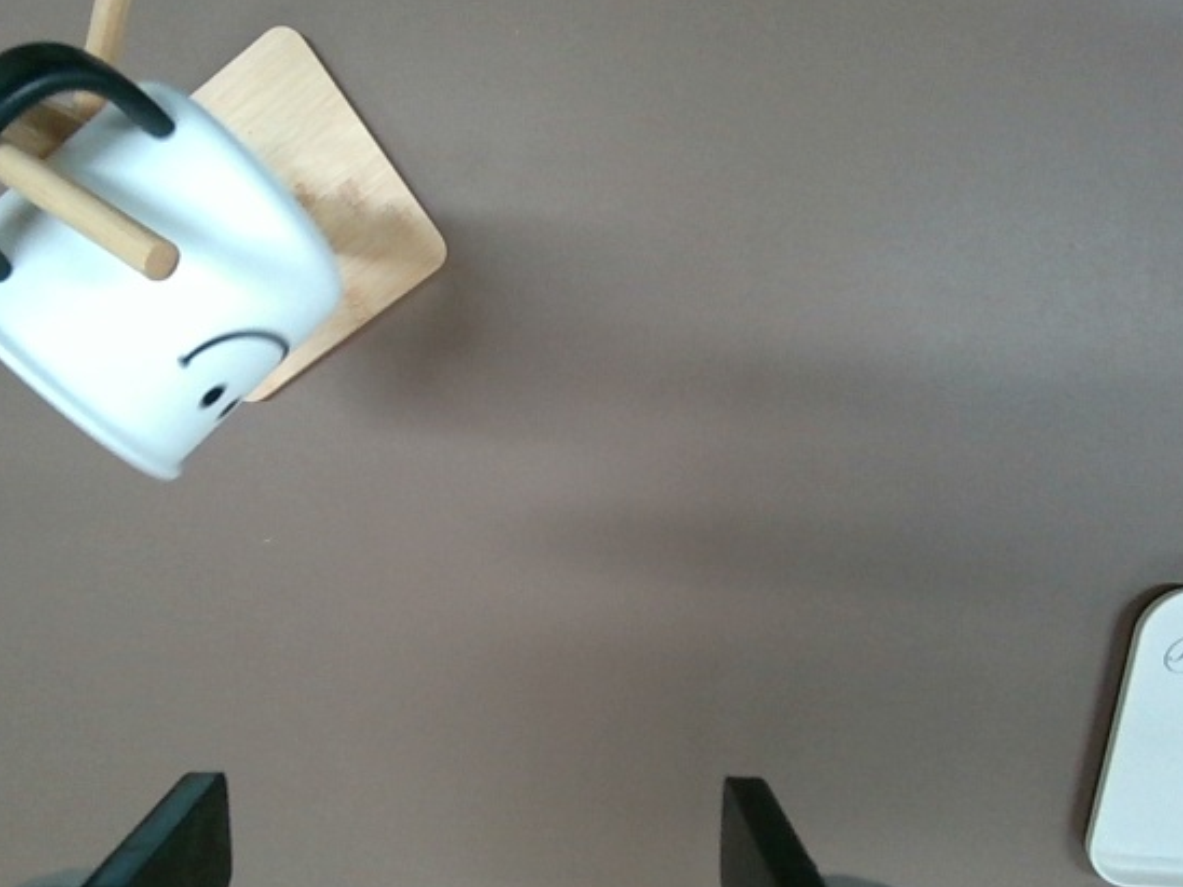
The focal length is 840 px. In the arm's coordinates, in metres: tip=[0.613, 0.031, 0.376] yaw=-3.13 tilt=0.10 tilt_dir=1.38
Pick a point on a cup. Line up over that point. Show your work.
Cup: pixel (137, 303)
Going straight down, the gripper lands at: (524, 493)
Gap right in the picture ~ -0.095 m
Gap up in the picture ~ 0.105 m
Picture right, in the arm's axes = (cos(yaw), sin(yaw)) = (cos(-3.13), sin(-3.13)) = (-1.000, -0.012)
Picture up, in the arm's axes = (-sin(yaw), cos(yaw)) = (0.012, -1.000)
Move = gap right * picture right + gap up * picture up = -0.095 * (-1.000, -0.012) + 0.105 * (0.012, -1.000) = (0.096, -0.104) m
Target = tip + move = (0.613, 0.031) + (0.096, -0.104) = (0.709, -0.073) m
Length of the move = sqrt(0.096**2 + (-0.104)**2) = 0.142 m
Lined up before the move (within 0.02 m)? 0.142 >= 0.02, so no
